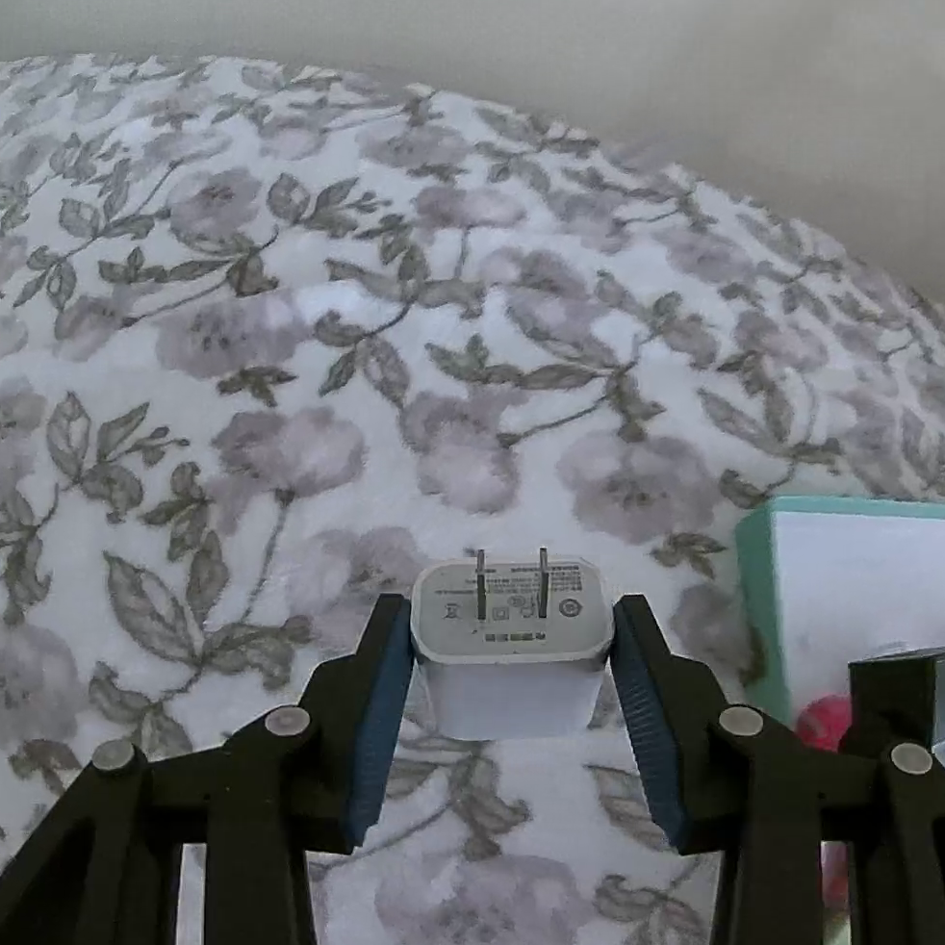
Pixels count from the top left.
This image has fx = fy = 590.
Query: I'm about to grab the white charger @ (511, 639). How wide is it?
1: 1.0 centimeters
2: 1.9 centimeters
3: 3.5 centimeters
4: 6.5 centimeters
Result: 3
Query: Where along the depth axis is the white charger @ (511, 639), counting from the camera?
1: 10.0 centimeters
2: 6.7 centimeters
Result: 1
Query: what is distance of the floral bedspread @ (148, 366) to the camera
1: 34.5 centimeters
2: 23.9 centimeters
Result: 2
